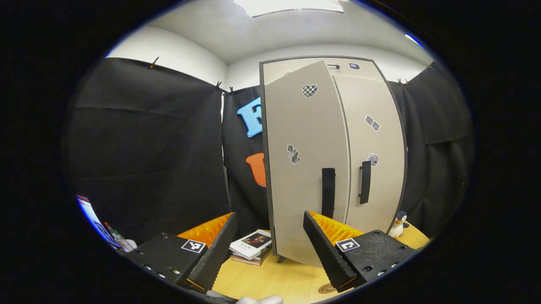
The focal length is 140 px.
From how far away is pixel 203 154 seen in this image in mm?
849

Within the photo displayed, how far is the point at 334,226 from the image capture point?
4.00 inches

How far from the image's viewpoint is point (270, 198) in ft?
1.418

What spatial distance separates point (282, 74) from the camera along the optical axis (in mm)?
436

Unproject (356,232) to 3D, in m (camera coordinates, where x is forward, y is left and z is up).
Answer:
(0.082, -0.077, -0.079)

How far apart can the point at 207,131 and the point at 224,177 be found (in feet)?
1.388

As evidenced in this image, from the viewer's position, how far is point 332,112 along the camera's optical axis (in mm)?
301

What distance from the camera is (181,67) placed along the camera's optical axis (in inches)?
33.94

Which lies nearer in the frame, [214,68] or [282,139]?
[282,139]

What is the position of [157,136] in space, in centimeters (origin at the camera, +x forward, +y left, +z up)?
(55.1, 62.3, 11.0)

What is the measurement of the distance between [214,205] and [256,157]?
52.8 cm

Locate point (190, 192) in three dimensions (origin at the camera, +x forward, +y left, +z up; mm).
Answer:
(727, 509, -279)

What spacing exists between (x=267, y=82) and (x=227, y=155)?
0.741 meters

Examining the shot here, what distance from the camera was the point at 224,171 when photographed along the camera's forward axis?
40.12 inches

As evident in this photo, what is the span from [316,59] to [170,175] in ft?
3.242

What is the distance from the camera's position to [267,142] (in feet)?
1.441

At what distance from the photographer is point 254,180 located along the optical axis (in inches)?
38.65

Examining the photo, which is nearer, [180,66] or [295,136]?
[295,136]

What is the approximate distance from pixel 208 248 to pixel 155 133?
2.553 feet

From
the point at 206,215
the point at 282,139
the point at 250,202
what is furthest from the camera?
the point at 250,202

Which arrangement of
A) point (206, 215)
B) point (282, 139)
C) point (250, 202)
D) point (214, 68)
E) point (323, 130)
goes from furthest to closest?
point (214, 68) → point (250, 202) → point (206, 215) → point (282, 139) → point (323, 130)

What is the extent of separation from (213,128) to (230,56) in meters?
1.383

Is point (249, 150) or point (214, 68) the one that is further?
point (214, 68)
